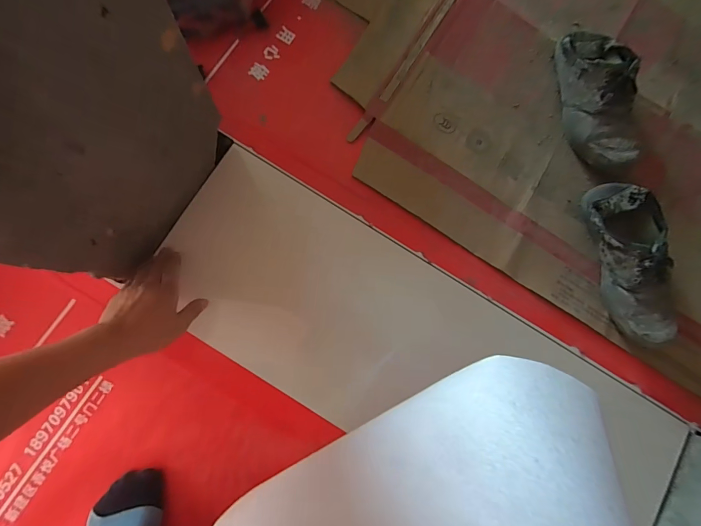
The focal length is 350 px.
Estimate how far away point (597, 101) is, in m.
0.542
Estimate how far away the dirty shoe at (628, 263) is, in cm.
56.0
